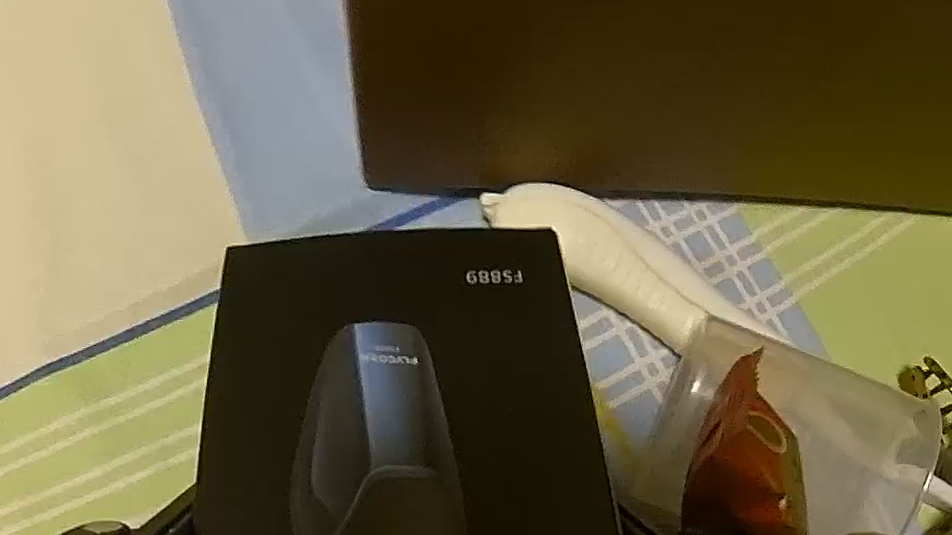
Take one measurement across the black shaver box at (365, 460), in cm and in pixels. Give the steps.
Real span ≈ 6.9 cm
Edge pixels: (198, 460), (603, 460)
Span in the image = 603 - 198 = 405 px
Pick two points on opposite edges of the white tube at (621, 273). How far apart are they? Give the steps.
Real span ≈ 2.4 cm
Edge pixels: (602, 303), (649, 233)
Span in the image = sqrt((649 - 602)^2 + (303 - 233)^2) = 84 px
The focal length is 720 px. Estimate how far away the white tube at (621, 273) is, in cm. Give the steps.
Distance from the camera = focal length * real span / span in the image = 720 * 2.4 / 84 = 20.6 cm
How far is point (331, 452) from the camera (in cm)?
10.6
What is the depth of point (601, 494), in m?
0.112
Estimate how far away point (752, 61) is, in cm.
14.6
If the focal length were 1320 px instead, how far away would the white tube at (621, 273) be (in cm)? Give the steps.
Distance from the camera = focal length * real span / span in the image = 1320 * 2.4 / 84 = 37.7 cm
